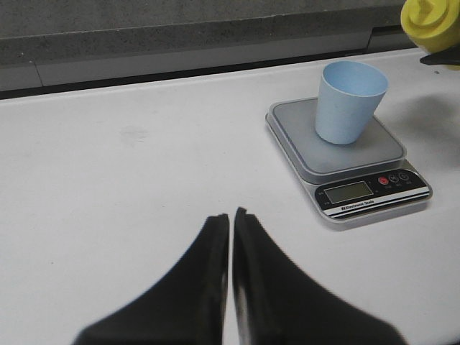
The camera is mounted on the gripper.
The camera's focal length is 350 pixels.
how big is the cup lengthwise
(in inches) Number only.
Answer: 4.0
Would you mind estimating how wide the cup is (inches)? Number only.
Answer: 2.5
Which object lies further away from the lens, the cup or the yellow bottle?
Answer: cup
